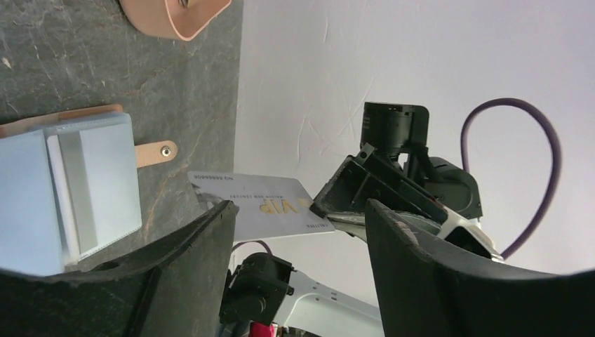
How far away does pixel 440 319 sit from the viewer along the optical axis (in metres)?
0.068

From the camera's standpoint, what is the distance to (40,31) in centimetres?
17.7

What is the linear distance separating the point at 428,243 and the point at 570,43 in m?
0.724

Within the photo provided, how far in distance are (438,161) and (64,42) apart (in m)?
0.366

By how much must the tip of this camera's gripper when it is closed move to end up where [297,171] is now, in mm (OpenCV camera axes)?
(-10, -14, 539)

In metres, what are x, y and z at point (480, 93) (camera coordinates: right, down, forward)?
(0.364, -0.156, 0.615)

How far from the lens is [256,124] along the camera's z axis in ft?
2.182

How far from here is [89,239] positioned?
0.213 m

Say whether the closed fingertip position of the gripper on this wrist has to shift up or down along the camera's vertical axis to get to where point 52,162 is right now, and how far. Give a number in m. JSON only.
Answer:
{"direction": "up", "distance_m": 0.023}

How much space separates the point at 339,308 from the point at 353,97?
0.418 m

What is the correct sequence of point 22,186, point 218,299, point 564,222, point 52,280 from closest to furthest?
point 52,280 → point 218,299 → point 22,186 → point 564,222

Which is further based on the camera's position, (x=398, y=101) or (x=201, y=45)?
(x=398, y=101)

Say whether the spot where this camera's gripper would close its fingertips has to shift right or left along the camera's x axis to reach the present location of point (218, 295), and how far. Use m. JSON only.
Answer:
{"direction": "left", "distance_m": 0.031}

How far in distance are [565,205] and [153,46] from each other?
2.654 feet

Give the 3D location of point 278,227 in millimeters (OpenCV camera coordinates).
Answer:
(-14, 33, 170)

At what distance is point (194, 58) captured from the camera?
1.269ft

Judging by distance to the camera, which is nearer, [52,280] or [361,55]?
[52,280]

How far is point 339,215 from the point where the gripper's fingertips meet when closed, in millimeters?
67

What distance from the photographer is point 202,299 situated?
0.328 feet

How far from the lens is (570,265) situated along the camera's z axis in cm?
66.8

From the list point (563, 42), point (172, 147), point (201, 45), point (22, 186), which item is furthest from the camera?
point (563, 42)

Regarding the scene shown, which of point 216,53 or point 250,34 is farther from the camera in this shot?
point 250,34

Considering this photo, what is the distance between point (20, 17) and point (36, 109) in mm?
50

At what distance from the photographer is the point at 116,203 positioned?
0.226m

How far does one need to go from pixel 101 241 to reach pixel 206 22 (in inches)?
8.98

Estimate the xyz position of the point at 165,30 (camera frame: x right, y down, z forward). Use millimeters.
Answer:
(-112, -114, 247)

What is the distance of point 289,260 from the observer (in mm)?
749
